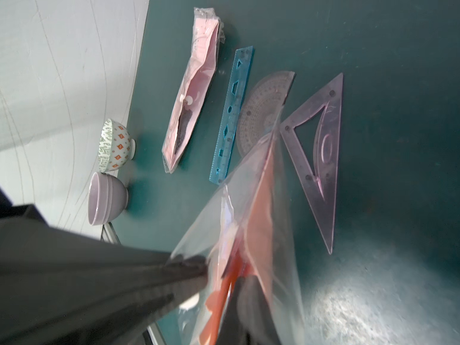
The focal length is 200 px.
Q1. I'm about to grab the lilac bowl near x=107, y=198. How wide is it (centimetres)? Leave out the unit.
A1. 9.6

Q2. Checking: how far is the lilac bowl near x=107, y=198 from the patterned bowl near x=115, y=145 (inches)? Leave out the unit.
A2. 4.4

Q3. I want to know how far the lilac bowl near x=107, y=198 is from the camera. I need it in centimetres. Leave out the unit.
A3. 44.6

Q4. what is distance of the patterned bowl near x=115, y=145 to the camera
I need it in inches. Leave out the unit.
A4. 17.4

